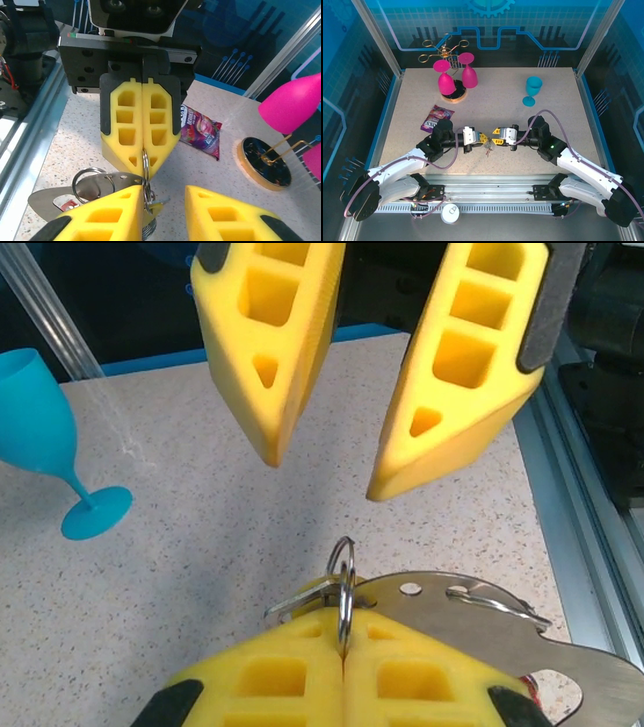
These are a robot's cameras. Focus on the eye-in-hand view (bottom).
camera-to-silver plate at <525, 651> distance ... 106 millimeters
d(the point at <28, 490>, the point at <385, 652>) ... 595 millimeters
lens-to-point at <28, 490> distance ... 547 millimeters
